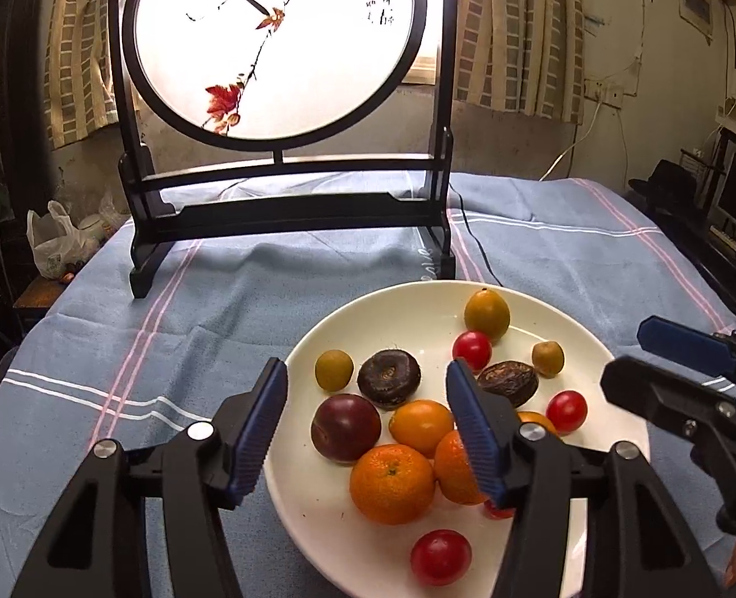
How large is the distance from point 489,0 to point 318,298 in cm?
87.0

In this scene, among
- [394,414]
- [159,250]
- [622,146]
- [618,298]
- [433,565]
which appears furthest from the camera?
[622,146]

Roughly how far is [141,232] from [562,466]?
417 millimetres

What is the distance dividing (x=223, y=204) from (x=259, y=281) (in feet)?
0.339

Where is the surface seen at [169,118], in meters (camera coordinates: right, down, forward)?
(-0.198, -0.176, 0.261)

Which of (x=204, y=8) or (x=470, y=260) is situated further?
(x=470, y=260)

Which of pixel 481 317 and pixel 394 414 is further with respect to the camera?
pixel 481 317

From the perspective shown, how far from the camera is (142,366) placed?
0.794 feet

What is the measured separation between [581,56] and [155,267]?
1092 mm

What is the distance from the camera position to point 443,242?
0.342 meters

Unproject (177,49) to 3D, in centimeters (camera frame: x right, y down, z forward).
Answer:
(-18.3, -23.5, 22.1)

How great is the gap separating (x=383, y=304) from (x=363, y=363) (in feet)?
0.191

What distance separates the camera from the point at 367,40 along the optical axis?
10.16 inches

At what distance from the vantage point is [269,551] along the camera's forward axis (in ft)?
0.492

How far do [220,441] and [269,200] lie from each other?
0.317 m

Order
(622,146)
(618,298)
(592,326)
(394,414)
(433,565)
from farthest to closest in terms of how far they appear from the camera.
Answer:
(622,146)
(618,298)
(592,326)
(394,414)
(433,565)

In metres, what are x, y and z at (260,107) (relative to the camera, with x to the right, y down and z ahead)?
(-0.106, -0.185, 0.283)

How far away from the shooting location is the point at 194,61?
9.25 inches

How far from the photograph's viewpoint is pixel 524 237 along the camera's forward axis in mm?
420

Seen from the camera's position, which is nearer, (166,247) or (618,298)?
(618,298)

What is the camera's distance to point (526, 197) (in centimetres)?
51.7

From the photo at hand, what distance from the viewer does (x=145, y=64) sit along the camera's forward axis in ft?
0.720

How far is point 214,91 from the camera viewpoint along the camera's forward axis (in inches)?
10.23
